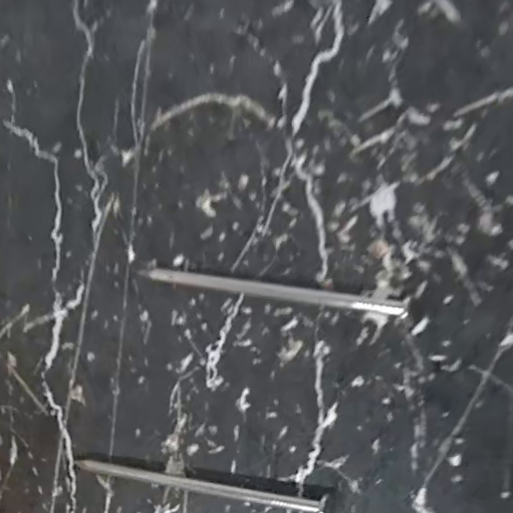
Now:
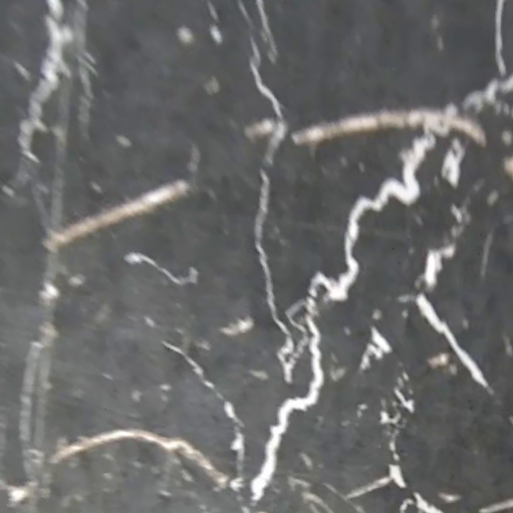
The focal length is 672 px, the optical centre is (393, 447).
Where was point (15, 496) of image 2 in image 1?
[125, 158]
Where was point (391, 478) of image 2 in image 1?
[392, 99]
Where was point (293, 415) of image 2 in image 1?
[321, 65]
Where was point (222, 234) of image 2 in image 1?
out of view
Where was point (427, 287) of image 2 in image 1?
out of view
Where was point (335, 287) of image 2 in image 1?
out of view
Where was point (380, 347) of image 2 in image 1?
[382, 5]
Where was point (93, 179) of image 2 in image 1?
out of view
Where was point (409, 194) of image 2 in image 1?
out of view
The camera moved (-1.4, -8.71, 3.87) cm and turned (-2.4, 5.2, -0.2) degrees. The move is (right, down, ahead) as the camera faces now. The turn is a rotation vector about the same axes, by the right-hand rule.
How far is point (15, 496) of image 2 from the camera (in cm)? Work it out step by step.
Same point in image 1: (125, 158)
Lens distortion: small, but non-square pixels can throw off triangulation
Depth ≈ 12.8 cm
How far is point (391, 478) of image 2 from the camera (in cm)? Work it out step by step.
Same point in image 1: (392, 99)
Lens distortion: small, but non-square pixels can throw off triangulation
Depth ≈ 11.5 cm
